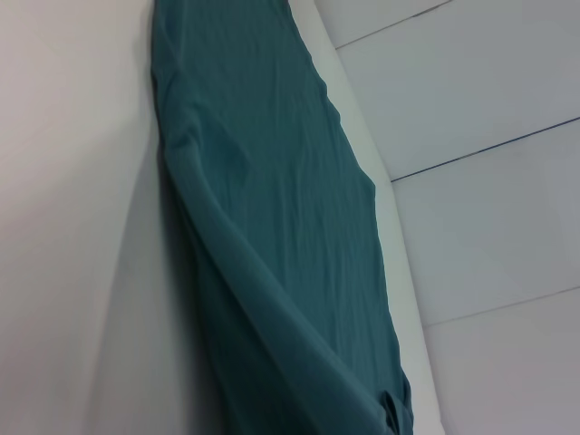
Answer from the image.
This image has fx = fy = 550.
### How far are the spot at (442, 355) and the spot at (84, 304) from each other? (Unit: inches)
about 36.3 inches

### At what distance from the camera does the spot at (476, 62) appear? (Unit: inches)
about 41.5 inches

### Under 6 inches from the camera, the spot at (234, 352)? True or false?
false

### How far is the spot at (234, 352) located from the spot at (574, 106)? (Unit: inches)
about 43.4 inches

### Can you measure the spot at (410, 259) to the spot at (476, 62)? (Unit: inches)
about 16.1 inches

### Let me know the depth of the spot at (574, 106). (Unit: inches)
about 44.5 inches

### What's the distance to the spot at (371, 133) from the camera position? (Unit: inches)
about 46.2 inches

